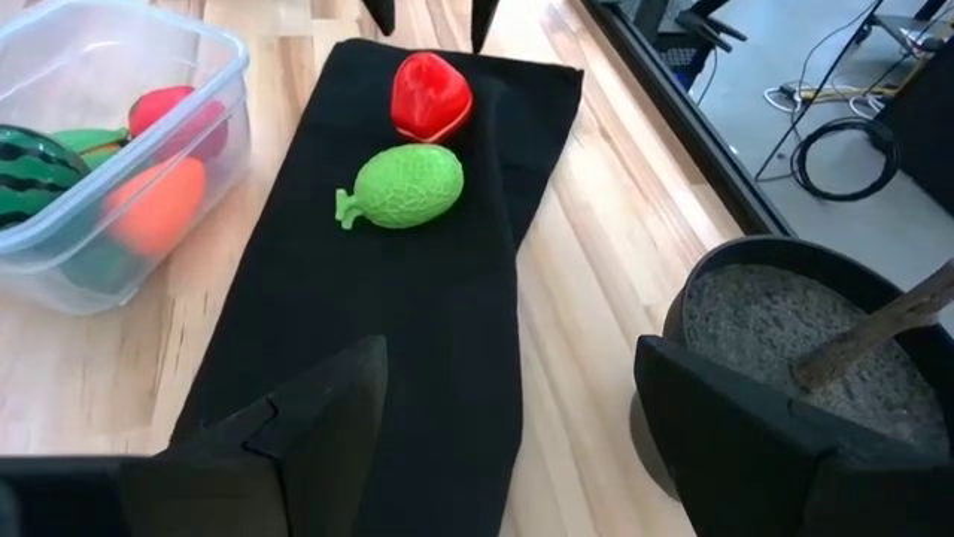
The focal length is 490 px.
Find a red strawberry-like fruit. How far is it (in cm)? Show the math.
Position in the image: (433, 97)
Endpoints: (392, 97), (471, 97)
Size in the image = 471 - 392 = 79 px
Actual size ≈ 5.6 cm
Distance from the camera = focal length × actual size / size in the image = 490 × 5.6 / 79 = 34.7 cm
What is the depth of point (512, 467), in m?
0.234
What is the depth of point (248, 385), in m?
0.237
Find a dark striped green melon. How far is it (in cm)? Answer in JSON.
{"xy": [40, 166], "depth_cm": 21.6}
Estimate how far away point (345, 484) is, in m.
0.081
